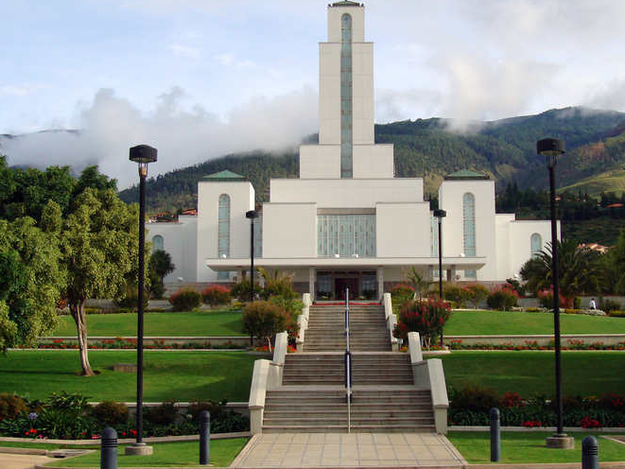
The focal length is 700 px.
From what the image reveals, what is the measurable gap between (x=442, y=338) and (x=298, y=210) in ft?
88.6

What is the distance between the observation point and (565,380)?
2060cm

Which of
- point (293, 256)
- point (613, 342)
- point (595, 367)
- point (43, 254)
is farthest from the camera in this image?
point (293, 256)

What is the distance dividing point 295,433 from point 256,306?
8.72 meters

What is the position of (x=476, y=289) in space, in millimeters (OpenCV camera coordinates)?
(8885, 3002, 37569)

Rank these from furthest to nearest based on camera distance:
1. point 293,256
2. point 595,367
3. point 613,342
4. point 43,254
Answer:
point 293,256, point 613,342, point 595,367, point 43,254

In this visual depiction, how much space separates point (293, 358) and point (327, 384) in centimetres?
202

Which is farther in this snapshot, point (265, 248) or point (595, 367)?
point (265, 248)

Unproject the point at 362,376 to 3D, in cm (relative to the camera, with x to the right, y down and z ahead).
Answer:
(144, 406, 1997)

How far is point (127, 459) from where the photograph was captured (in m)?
13.2

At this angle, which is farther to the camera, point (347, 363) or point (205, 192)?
point (205, 192)

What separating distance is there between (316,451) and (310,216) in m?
38.7

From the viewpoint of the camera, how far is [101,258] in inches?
842

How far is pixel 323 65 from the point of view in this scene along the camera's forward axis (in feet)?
192

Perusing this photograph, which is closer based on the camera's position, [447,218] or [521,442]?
[521,442]

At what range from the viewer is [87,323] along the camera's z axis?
101ft

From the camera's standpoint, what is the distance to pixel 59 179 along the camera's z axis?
26330 millimetres

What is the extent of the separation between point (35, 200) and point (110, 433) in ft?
58.8

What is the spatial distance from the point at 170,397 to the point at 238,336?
9.52 metres

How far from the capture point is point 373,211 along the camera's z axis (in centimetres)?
5365

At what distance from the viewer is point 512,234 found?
2276 inches

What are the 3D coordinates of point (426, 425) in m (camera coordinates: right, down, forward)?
(2.70, 4.50, 16.43)

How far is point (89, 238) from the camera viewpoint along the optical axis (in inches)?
846
